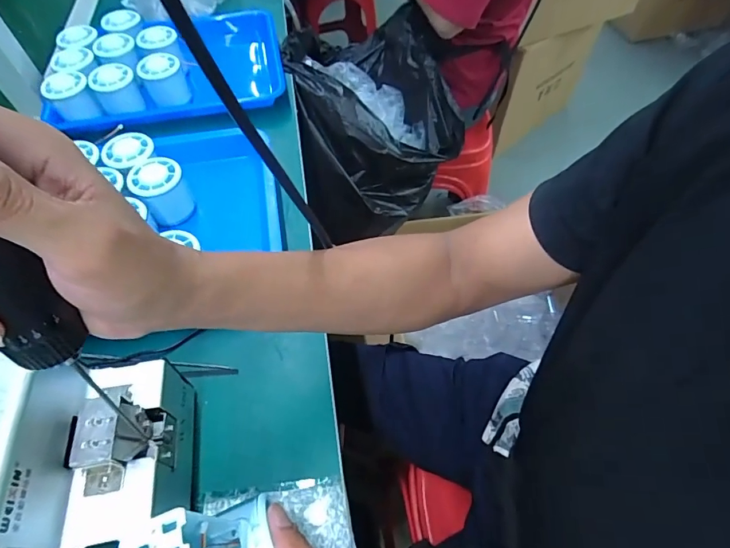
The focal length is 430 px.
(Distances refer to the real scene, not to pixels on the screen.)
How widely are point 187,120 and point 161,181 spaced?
0.640 ft

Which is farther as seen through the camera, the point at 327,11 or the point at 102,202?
the point at 327,11

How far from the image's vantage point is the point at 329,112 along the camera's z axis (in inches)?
27.54

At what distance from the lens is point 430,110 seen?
0.826 metres

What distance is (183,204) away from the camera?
50.8cm

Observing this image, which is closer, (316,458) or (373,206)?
(316,458)

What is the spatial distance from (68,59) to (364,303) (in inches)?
23.57

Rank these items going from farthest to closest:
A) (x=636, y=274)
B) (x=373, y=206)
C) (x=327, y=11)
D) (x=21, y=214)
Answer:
(x=327, y=11), (x=373, y=206), (x=636, y=274), (x=21, y=214)

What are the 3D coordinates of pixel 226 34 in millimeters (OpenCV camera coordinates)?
(-243, -418, 750)

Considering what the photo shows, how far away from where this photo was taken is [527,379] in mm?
542

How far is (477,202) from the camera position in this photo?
1.051 m

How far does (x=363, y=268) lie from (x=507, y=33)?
756 mm

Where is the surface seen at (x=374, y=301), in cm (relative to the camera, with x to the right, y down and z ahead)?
(0.7, 1.9, 30.2)

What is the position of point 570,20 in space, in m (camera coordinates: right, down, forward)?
(0.634, -0.778, 1.322)

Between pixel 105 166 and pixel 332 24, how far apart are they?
5.730 feet

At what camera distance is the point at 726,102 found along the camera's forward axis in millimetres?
210

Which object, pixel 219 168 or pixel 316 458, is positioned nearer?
pixel 316 458

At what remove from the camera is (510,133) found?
1.567 metres

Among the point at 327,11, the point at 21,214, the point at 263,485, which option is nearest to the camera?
the point at 21,214

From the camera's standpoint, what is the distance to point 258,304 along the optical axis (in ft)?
0.822

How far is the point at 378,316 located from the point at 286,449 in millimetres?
161

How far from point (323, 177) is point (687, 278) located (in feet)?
1.957

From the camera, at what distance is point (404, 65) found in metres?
0.854
